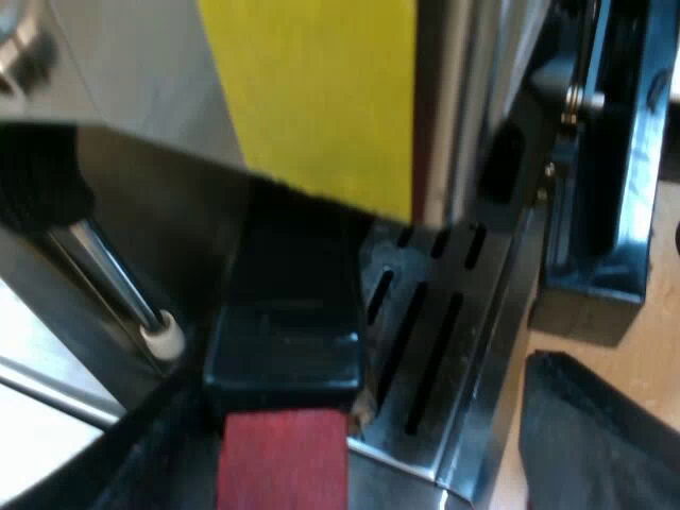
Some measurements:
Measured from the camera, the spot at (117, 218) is 0.200 m away.
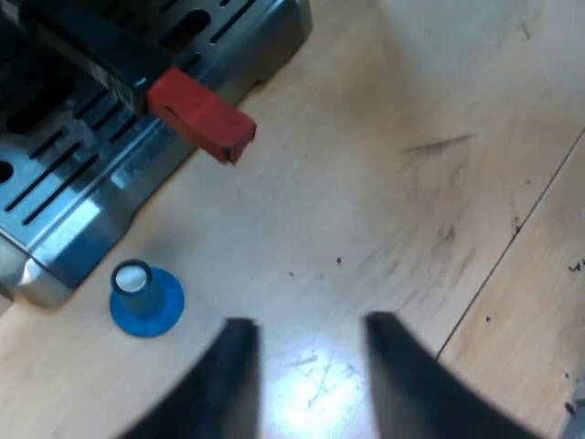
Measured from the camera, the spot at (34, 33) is 0.263 m away.
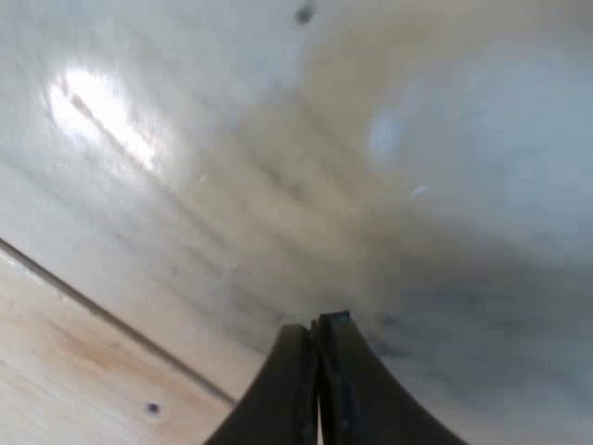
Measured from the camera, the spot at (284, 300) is 0.164 m away.
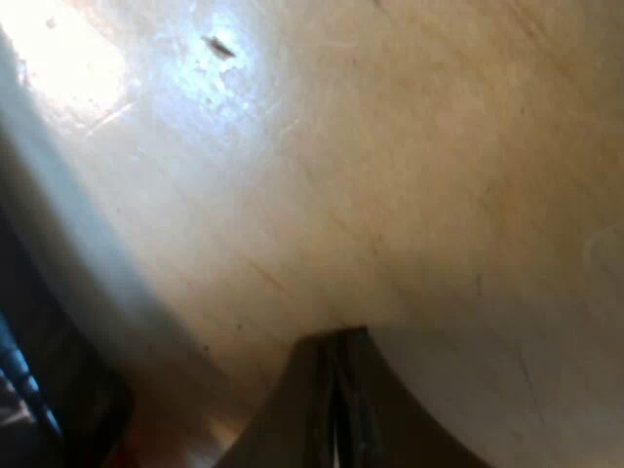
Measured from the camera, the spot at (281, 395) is 0.092 m away.
